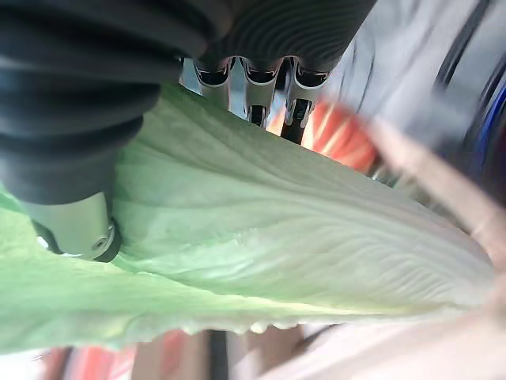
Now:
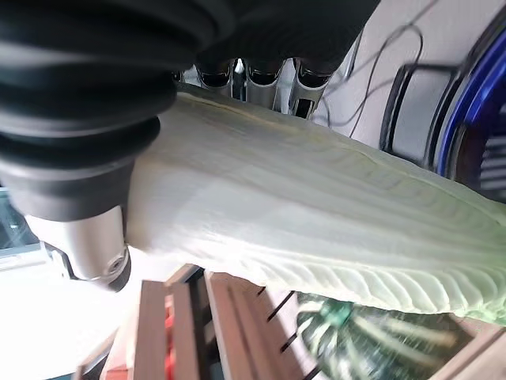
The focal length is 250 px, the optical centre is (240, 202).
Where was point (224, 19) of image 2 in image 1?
on the gripper
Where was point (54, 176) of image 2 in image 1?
on the gripper
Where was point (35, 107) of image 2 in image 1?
on the gripper
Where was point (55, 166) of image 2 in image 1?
on the gripper
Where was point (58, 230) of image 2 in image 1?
on the gripper
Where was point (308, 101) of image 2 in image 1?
on the gripper
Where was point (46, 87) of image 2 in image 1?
on the gripper
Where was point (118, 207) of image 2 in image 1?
on the gripper
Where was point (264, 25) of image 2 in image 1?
on the gripper
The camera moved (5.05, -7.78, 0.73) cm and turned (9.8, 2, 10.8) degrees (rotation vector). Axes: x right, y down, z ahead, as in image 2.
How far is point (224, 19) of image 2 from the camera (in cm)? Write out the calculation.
Same point in image 1: it moves with the camera, so can't triangulate
Depth ≈ 5.6 cm
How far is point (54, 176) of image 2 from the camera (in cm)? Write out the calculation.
Same point in image 1: it moves with the camera, so can't triangulate
Depth ≈ 5.5 cm
